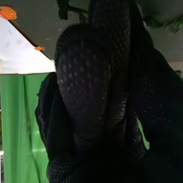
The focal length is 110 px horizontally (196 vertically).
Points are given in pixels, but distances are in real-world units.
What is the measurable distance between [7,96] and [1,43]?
134.2cm

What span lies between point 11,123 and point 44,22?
1.44 meters

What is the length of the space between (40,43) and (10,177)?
1.50 m

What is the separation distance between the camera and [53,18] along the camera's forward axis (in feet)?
0.42

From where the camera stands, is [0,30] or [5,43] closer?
[0,30]

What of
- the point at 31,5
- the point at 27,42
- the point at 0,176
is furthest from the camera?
the point at 0,176

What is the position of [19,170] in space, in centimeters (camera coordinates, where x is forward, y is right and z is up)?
(128.1, -82.4, -50.8)

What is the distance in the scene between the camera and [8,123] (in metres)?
1.26

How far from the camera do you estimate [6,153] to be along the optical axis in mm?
1261

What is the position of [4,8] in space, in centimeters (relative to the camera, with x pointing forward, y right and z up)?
(11.3, -9.0, 4.8)

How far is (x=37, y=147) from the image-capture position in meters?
1.29

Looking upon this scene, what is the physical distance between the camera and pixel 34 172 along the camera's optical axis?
1.28m

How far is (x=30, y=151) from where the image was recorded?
1.28 metres

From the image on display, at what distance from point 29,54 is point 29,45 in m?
0.05

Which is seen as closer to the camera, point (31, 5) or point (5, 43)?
point (31, 5)

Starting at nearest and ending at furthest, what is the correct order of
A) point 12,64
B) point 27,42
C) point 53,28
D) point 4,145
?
point 53,28
point 27,42
point 12,64
point 4,145

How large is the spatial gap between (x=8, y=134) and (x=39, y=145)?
13.76 inches

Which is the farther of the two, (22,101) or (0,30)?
(22,101)

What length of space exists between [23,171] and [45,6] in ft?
4.90

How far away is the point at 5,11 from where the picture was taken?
117 mm

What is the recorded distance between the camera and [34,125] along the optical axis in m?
1.29

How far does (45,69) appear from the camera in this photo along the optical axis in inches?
14.00

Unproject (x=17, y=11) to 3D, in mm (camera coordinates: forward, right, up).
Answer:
(116, -79, 48)
